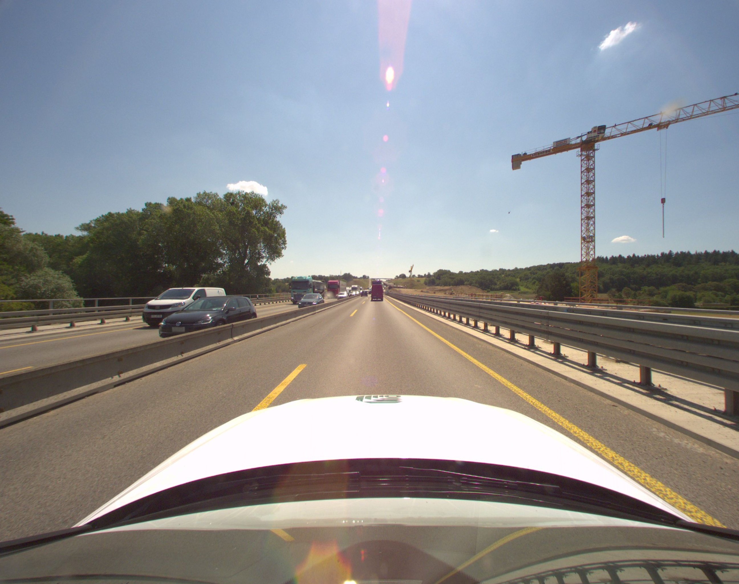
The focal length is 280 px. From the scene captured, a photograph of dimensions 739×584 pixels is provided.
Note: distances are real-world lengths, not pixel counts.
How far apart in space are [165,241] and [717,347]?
7870 cm

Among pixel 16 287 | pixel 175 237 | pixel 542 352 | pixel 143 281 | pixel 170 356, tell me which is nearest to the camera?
pixel 170 356

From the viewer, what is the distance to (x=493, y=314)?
29.3 ft

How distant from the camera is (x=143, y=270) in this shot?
230 feet

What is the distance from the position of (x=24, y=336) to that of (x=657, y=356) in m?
17.5

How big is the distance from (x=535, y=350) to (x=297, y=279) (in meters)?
33.1

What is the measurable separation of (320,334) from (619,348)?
323 inches

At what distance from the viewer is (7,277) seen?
39.0m

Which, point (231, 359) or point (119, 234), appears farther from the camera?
point (119, 234)

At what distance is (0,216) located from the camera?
44.9 metres

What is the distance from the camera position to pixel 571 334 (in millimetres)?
5327

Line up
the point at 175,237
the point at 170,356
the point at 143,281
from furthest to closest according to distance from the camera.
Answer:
1. the point at 143,281
2. the point at 175,237
3. the point at 170,356

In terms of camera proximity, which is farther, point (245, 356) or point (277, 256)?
point (277, 256)

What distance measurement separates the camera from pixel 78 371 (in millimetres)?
4082

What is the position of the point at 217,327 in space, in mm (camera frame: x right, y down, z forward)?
(-4364, 1025, 7665)

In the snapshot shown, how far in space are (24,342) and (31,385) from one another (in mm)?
9264

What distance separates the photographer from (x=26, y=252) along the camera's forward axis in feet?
136

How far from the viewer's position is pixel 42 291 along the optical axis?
41.0 metres

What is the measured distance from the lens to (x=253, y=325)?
10.0 meters

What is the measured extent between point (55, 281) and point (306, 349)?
59.3 metres

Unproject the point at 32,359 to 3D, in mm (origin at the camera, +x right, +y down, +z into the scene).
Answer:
(-8167, 1618, 6591)

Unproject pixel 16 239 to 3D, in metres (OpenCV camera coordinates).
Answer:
(-50.84, -7.16, 39.23)
